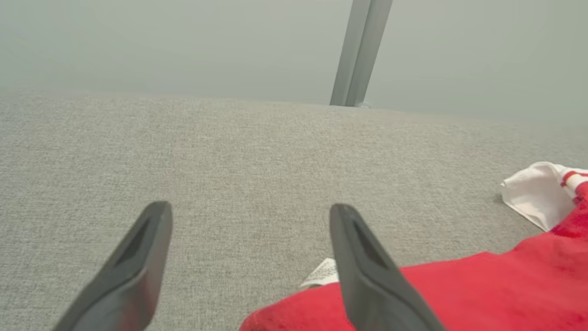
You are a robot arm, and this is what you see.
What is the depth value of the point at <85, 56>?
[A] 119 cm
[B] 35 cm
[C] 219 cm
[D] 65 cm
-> D
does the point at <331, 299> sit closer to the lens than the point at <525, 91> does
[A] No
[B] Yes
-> B
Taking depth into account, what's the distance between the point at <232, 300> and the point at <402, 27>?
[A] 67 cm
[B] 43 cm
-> A
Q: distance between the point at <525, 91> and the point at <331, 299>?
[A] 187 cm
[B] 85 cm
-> B
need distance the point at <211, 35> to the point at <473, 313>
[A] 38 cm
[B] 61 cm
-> B
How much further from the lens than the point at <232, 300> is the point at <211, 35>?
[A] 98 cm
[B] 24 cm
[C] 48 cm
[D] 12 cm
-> C
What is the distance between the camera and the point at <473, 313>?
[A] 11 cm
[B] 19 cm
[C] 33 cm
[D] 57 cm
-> B
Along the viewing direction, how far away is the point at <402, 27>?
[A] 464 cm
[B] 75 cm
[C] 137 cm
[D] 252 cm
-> B
